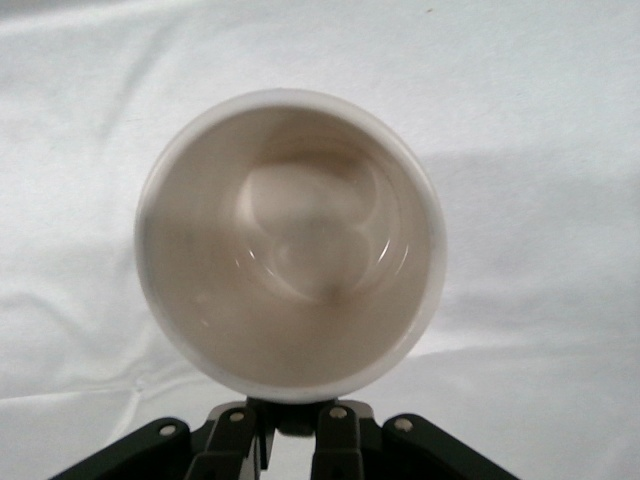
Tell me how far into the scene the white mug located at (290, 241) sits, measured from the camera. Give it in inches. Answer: 7.6 in.
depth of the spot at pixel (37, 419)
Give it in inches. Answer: 13.0 in.
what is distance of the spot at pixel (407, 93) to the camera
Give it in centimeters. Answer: 27.2 cm.
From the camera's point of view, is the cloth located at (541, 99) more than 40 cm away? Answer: No.
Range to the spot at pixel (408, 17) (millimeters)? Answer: 266 mm.
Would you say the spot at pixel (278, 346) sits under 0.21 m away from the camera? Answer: Yes.
